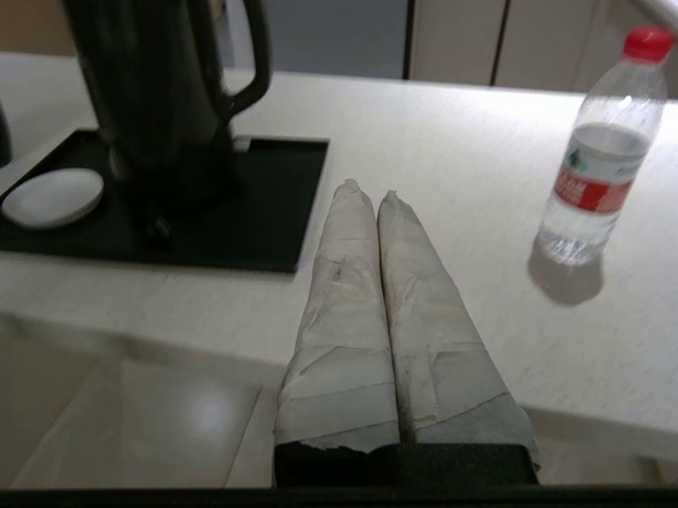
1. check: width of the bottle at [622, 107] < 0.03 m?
No.
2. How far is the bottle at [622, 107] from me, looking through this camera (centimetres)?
38.0
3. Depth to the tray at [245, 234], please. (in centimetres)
50.3
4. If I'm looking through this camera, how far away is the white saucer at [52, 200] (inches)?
21.4
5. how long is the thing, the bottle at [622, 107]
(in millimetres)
217
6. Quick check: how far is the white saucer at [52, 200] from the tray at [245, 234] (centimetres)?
23.8
